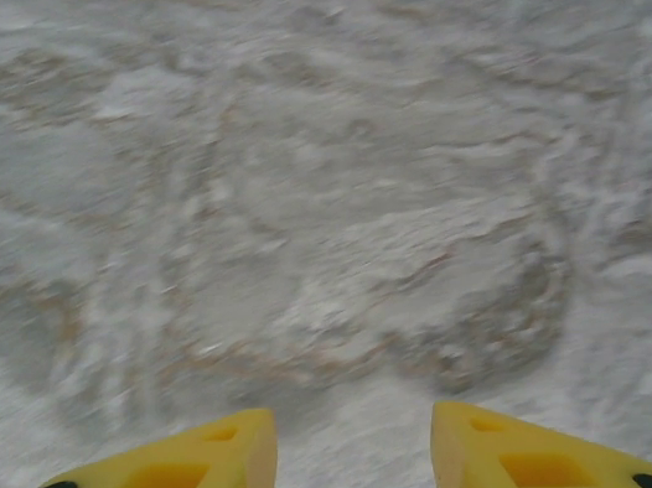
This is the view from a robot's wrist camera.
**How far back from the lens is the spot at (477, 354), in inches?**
Around 9.6 in.

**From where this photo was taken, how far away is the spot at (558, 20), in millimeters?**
That's 322 mm.

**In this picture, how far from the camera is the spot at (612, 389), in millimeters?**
Close to 247 mm.

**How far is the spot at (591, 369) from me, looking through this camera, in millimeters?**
249 mm from the camera.

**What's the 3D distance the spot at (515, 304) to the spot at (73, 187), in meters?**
~0.235 m

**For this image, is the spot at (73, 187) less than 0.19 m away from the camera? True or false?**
false

